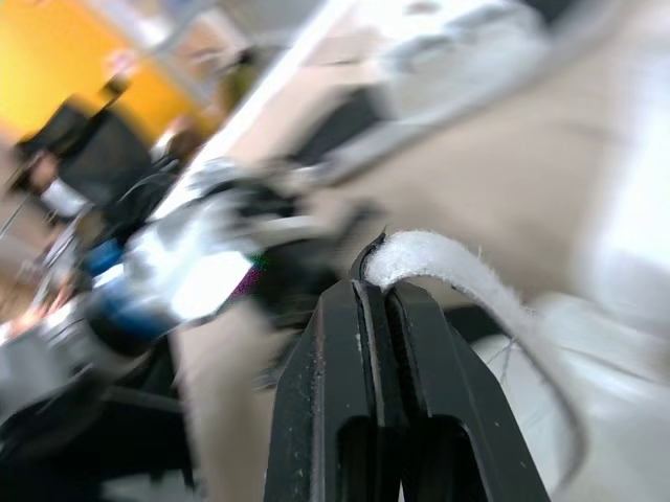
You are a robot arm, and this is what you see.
The point at x=285, y=420 is at a depth of 0.06 meters.
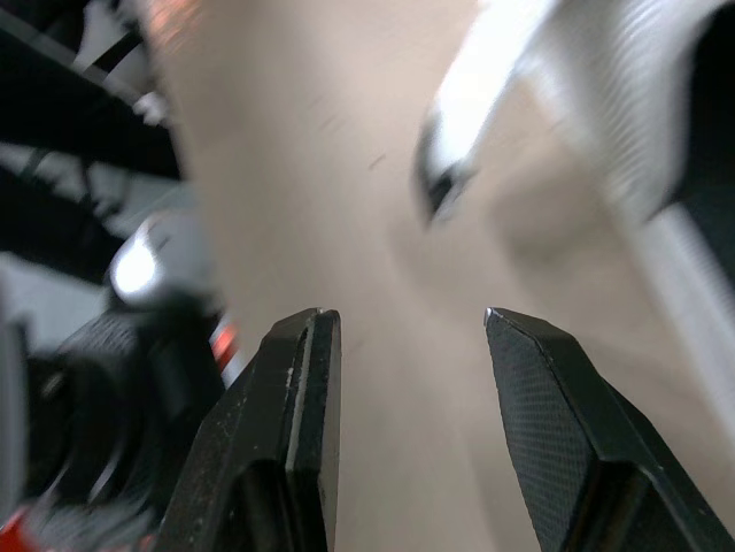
The point at x=642, y=291 is at a depth of 0.11 meters.
